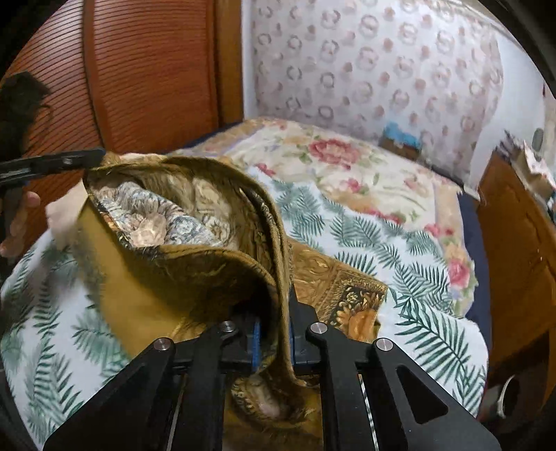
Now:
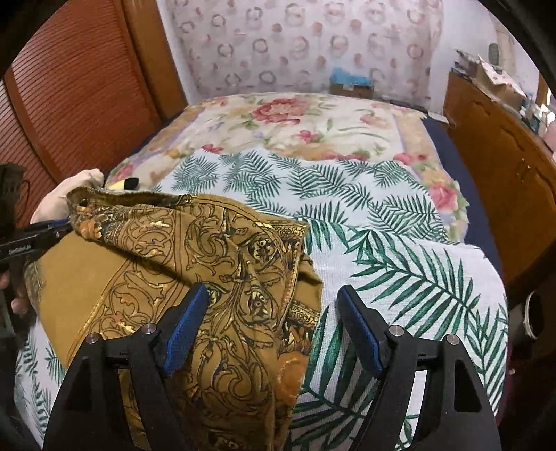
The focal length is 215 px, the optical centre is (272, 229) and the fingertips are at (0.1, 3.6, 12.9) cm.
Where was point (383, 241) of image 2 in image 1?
[418, 304]
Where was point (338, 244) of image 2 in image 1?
[391, 300]
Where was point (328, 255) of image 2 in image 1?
[384, 306]
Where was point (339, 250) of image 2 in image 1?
[391, 304]
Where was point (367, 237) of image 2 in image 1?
[409, 300]
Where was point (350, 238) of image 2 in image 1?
[399, 298]
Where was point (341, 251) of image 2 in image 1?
[392, 305]
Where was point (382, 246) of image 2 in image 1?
[417, 308]
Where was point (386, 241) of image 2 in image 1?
[421, 305]
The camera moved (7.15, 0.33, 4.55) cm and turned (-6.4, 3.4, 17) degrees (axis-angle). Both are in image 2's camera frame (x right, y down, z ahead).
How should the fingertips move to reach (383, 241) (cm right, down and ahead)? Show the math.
In image 1: (418, 304)
Lens distortion: too large to triangulate
Depth ≈ 13.9 cm
Right of the camera ≈ 7.9 cm
Down from the camera ≈ 0.8 cm
From the fingertips = (right, down, depth) − fingertips = (7.9, 0.8, 13.9) − (0.1, 3.6, 12.9) = (7.8, -2.8, 1.0) cm
If I closed now, would that point be between the fingertips? no
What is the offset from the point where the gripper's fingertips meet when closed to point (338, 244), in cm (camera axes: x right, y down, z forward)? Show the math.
In image 1: (391, 300)
Lens distortion: too large to triangulate
Depth ≈ 14.4 cm
Right of the camera ≈ 4.6 cm
Down from the camera ≈ 1.0 cm
From the fingertips = (right, down, depth) − fingertips = (4.6, 1.0, 14.4) − (0.1, 3.6, 12.9) = (4.5, -2.6, 1.5) cm
If I closed now, would that point be between the fingertips? no
